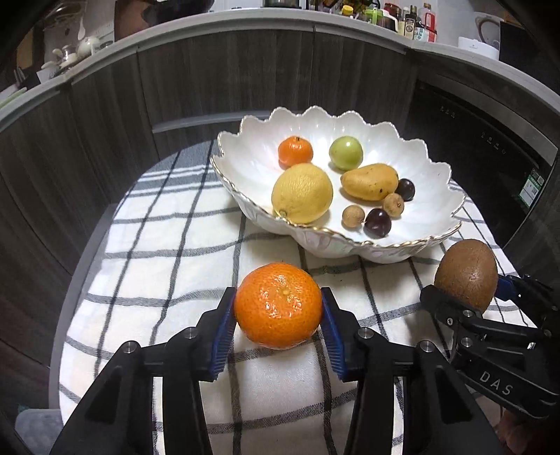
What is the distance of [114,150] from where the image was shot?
0.657m

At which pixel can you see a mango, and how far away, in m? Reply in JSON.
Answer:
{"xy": [369, 181], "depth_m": 0.218}

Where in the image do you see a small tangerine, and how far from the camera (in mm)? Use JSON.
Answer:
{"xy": [295, 151], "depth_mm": 261}

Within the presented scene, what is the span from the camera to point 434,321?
0.148 m

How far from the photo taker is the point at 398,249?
0.420 ft

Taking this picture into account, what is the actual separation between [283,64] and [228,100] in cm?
22.8

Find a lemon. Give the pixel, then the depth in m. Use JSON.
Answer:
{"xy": [301, 192], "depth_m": 0.179}

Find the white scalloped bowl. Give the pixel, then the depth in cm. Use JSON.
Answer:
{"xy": [244, 165], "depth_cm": 24.2}

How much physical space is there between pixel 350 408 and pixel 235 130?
0.809 m

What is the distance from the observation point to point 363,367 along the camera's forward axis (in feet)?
0.190

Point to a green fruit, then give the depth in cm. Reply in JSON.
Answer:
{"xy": [345, 153], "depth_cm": 25.6}

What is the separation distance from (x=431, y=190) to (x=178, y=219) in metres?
0.309

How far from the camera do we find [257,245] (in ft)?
0.669

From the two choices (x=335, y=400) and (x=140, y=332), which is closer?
(x=335, y=400)

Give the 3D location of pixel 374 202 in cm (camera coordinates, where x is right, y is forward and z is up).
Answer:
(11.5, 23.6, 4.2)

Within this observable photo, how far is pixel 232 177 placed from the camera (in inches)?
7.92

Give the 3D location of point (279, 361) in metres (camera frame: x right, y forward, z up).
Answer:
(0.002, 0.134, -0.087)

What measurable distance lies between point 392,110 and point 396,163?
0.616 metres

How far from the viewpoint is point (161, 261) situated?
0.611ft

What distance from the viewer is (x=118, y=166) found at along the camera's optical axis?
0.718m

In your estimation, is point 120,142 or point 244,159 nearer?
point 244,159

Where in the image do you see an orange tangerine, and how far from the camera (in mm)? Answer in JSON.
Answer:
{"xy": [278, 306], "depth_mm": 91}

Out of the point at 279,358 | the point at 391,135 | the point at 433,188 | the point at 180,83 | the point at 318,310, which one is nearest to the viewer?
the point at 318,310
